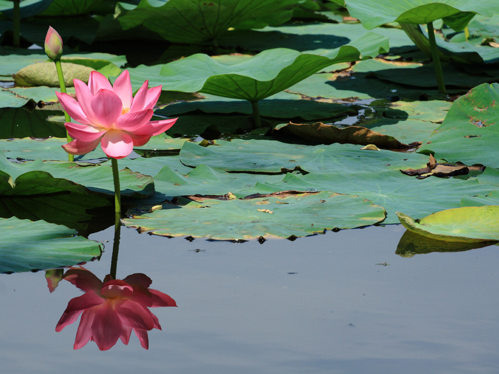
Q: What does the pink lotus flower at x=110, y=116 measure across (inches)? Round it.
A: Maybe 7 in.
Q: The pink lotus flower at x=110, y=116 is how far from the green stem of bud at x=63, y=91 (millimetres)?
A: ~273 mm
